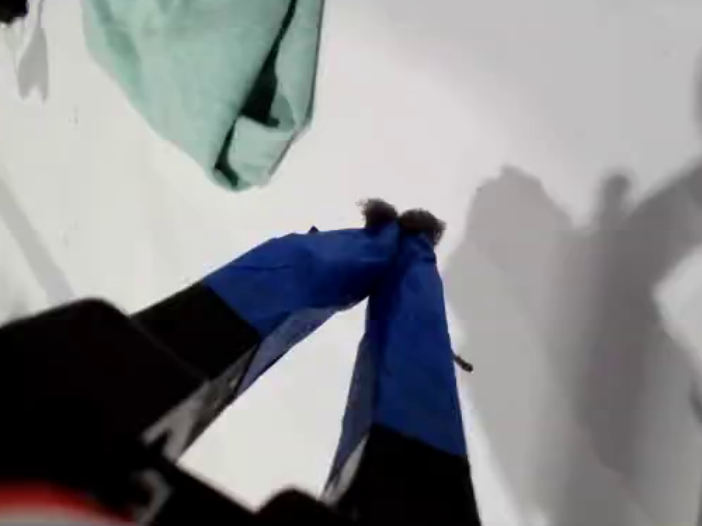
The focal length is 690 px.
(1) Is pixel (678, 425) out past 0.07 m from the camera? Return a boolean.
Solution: true
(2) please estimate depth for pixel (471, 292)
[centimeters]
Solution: 21.8 cm
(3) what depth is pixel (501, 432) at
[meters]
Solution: 0.208 m
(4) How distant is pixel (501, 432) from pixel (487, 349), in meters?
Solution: 0.025 m
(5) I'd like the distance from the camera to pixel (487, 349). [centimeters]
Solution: 21.2 cm
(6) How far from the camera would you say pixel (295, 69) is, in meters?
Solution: 0.280 m
